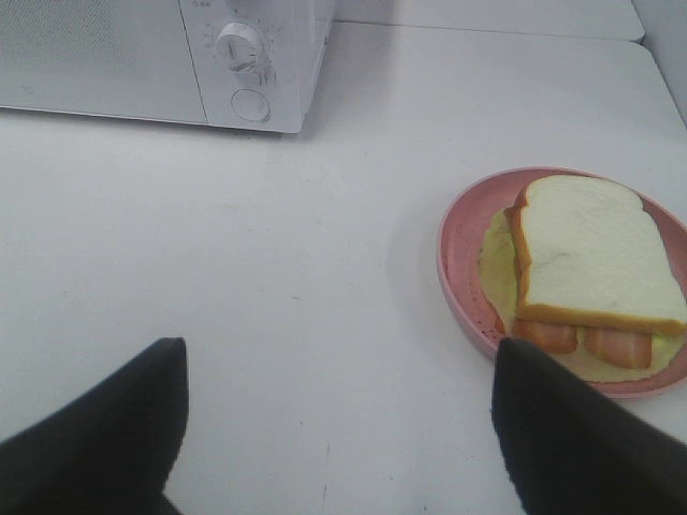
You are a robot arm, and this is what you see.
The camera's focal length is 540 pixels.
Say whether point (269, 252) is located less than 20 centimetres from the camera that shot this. No.
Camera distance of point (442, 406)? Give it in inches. Point (442, 406) sits about 14.4 inches away.
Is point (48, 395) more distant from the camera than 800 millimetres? No.
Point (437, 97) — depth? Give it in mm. 591 millimetres from the camera.
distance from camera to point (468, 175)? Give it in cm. 51.1 centimetres from the camera.
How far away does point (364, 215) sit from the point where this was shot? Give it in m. Looks like 0.477 metres.
